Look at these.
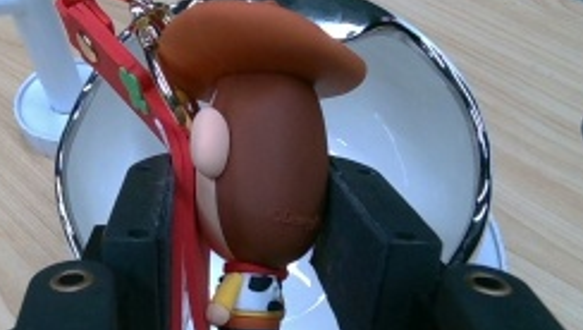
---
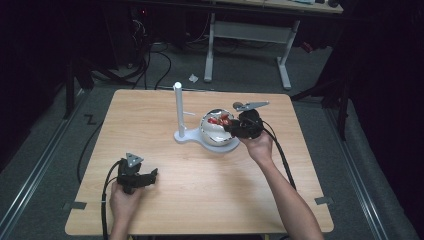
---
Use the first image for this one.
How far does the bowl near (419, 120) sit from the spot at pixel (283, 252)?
10.4 centimetres

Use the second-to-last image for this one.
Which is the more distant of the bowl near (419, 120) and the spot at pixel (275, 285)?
The bowl near (419, 120)

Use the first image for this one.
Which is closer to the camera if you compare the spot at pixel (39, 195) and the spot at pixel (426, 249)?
The spot at pixel (426, 249)

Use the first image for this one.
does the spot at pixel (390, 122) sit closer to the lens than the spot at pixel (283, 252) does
No

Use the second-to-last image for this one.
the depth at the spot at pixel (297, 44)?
8.5 centimetres

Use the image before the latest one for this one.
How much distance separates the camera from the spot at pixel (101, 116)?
17.7 centimetres

